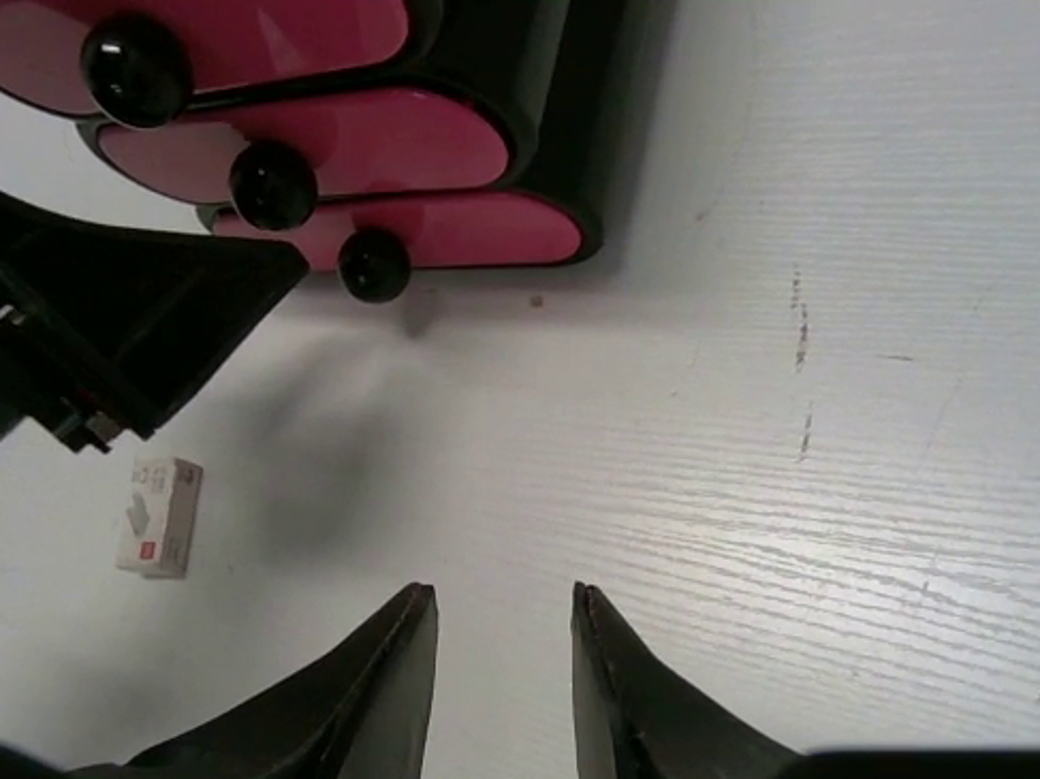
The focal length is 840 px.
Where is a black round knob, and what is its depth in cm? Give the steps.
Pixel: (137, 71)
Edge pixels: (100, 107), (173, 34)
Span in the image = sqrt((173 - 100)^2 + (107 - 34)^2) = 103 px
True span ≈ 3.0 cm
Depth = focal length * true span / span in the image = 840 * 3.0 / 103 = 24.5 cm
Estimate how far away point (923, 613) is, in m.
0.258
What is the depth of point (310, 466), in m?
0.384
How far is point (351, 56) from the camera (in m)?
0.238
